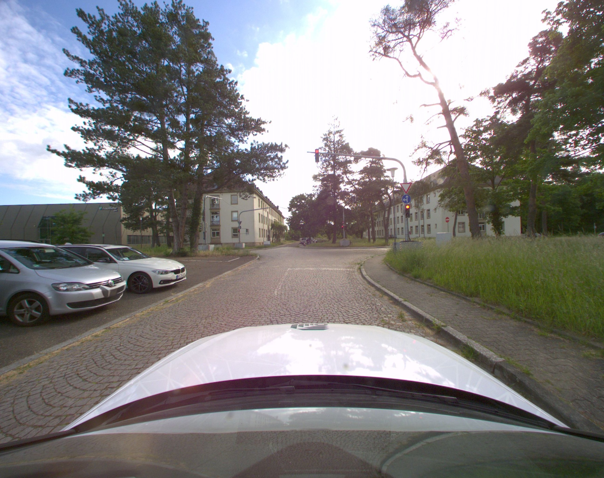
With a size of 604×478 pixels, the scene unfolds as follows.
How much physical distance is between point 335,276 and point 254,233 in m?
40.8

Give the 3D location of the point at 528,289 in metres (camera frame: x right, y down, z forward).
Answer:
(4.07, 0.92, 4.13)

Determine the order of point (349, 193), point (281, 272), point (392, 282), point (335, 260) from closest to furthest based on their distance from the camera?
1. point (392, 282)
2. point (281, 272)
3. point (335, 260)
4. point (349, 193)

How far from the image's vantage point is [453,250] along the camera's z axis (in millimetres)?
6497

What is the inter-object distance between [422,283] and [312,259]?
978 cm

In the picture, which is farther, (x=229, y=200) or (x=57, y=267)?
(x=229, y=200)

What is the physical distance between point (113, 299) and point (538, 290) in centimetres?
869

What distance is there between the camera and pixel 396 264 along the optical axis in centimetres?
965

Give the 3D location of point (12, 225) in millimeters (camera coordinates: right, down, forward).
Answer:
(-62230, -2450, 47855)

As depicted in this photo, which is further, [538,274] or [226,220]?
[226,220]

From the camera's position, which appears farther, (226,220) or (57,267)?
(226,220)

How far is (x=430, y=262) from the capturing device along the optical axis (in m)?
7.92

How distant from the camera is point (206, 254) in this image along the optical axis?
791 inches

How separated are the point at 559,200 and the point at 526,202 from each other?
205 ft

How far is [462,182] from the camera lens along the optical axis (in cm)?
1576

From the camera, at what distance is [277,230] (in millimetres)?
66920

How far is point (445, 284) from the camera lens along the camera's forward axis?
5.89 metres

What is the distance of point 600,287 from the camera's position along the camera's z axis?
11.3ft

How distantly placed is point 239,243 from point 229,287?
32545 millimetres

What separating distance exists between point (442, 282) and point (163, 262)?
853cm

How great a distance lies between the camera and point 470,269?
18.8 feet

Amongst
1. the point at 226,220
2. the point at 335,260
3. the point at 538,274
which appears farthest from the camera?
the point at 226,220

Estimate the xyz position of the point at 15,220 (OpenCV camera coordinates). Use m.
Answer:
(-61.45, -3.63, 47.82)
